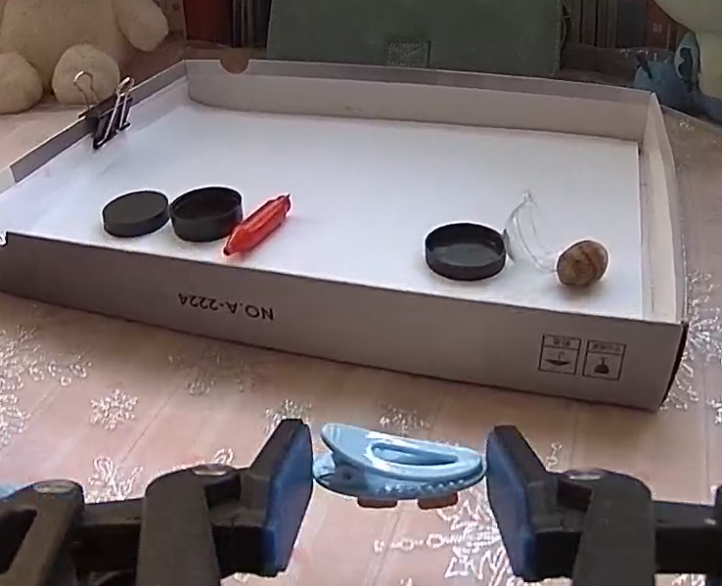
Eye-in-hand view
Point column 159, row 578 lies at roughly 7.0 cm from the camera.
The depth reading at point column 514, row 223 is 32.0 cm.
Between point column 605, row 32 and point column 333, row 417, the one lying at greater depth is point column 605, row 32.
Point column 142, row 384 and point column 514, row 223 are 17.4 cm apart.
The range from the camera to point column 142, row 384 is 24.4 cm.
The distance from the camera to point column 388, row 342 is 23.7 cm.
